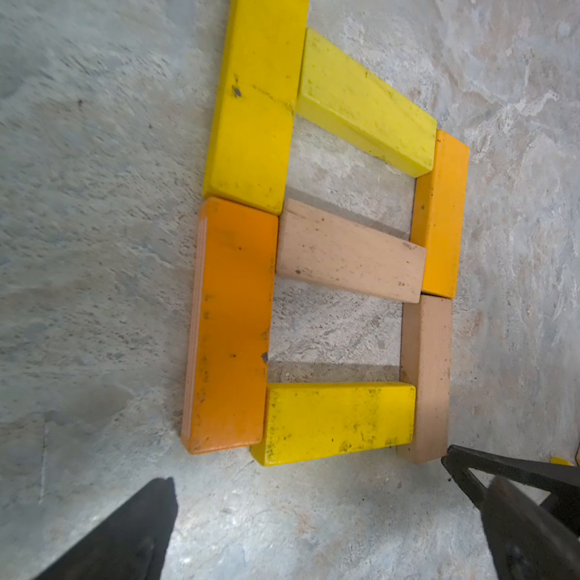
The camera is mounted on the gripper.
left or right of the gripper, the orange block located at <237, 232>?
(1) left (2) right
1
Please state the horizontal and vertical adjustment that aligns the gripper's axis with the yellow block located at <346, 99>.
(1) right by 0.009 m; up by 0.099 m (2) right by 0.009 m; down by 0.099 m
1
You're trying to reach the yellow bar located at <262, 55>. Move left or right?
(1) left (2) right
1
Is it an upward or downward move in the gripper's image to point at the orange block located at <237, 232>?
(1) down (2) up
2
find the forward offset of the yellow bar located at <262, 55> from the fingertips along the approach axis
(1) 0.065 m (2) 0.140 m (3) 0.095 m (4) 0.206 m
3
How much approach distance remains between the fingertips and the yellow block located at <346, 99>?
(1) 0.244 m (2) 0.076 m (3) 0.112 m (4) 0.166 m
3
